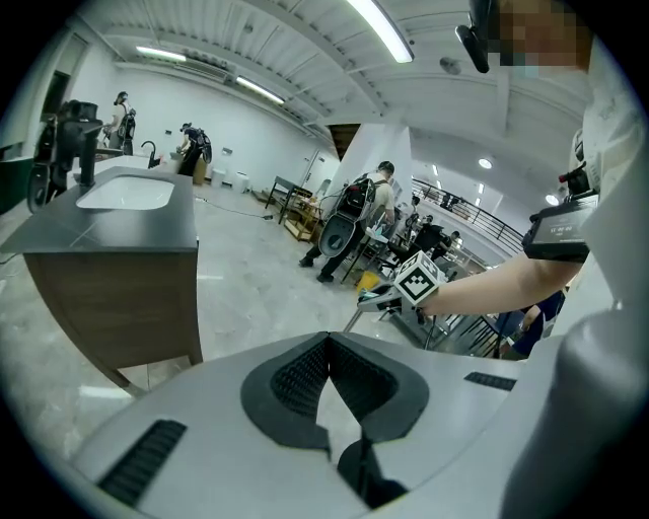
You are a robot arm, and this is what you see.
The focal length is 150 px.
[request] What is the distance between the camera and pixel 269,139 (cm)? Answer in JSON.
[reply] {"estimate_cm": 375.4}
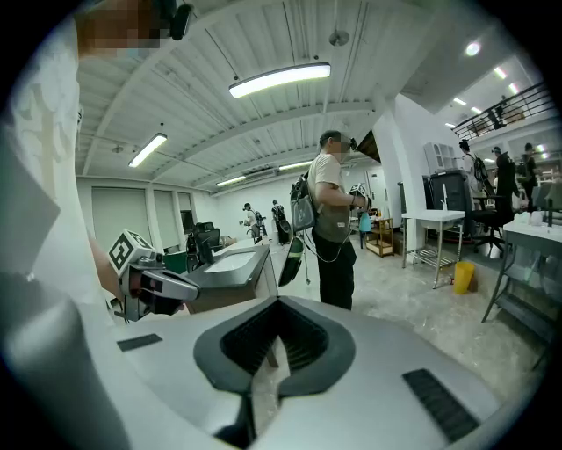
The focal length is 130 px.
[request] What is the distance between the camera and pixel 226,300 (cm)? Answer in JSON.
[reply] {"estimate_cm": 61.4}
